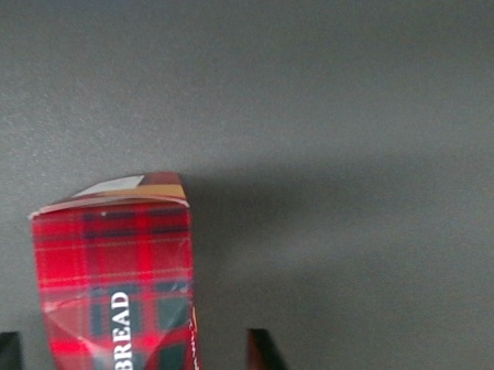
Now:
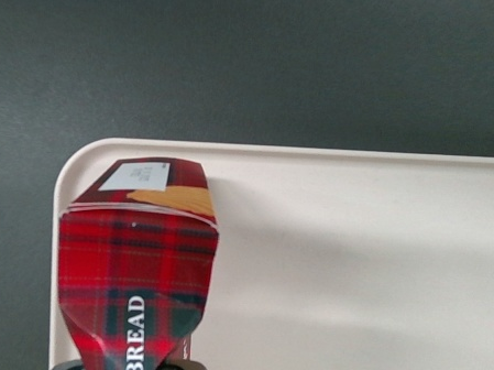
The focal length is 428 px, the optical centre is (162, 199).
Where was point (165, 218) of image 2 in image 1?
moved
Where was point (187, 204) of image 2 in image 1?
moved
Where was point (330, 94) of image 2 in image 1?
out of view
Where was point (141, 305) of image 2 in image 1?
moved
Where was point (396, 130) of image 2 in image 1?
out of view
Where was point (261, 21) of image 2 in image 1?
out of view
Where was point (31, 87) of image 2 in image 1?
[485, 28]
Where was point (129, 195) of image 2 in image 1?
moved
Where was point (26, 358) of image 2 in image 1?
out of view
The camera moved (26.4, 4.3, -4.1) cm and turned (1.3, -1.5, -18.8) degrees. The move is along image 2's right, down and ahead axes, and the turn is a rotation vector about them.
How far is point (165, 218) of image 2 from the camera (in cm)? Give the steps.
Match in image 1: it moved, so can't triangulate
Depth ≈ 11.8 cm
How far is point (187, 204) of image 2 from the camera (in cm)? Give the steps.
Match in image 1: it moved, so can't triangulate
Depth ≈ 12.7 cm
